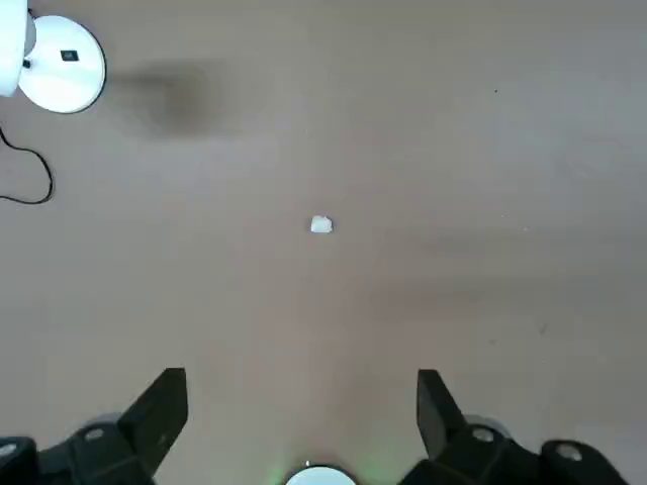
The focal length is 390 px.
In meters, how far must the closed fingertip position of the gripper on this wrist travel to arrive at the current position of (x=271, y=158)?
0.51

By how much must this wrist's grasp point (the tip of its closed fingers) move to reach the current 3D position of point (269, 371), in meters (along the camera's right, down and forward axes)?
(-0.089, 0.165, 0.528)

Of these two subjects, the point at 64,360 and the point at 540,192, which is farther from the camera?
the point at 64,360

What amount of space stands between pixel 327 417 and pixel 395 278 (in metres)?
0.28

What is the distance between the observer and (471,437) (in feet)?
0.31

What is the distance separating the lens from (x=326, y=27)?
0.59 metres

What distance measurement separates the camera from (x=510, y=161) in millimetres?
615

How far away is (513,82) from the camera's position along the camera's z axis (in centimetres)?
59.5

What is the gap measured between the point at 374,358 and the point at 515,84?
1.616 ft

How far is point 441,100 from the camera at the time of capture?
0.60 m

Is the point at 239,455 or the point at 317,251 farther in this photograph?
the point at 239,455

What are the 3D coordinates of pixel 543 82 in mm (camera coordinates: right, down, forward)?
(333, -253, 593)

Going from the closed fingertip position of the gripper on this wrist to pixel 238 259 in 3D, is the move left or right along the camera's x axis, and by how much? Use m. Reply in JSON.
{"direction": "left", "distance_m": 0.137}

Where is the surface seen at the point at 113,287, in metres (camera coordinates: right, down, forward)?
(-0.362, 0.067, 0.667)

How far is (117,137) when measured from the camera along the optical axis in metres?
0.63

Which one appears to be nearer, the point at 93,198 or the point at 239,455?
the point at 93,198

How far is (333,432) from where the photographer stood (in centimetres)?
70.0

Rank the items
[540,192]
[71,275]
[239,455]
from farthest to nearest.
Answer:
1. [239,455]
2. [71,275]
3. [540,192]

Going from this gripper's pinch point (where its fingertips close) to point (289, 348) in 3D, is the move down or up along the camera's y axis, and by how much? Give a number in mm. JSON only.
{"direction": "down", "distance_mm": 122}

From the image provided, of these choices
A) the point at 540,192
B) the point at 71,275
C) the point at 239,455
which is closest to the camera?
the point at 540,192

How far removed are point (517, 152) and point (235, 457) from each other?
0.72m

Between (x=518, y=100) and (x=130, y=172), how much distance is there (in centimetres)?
62.3

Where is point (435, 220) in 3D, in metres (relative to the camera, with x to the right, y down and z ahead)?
(0.177, -0.044, 0.633)

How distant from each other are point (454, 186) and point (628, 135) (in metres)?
0.28

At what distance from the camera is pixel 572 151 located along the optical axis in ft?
2.00

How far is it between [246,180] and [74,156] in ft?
0.93

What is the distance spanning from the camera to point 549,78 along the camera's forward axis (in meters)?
0.59
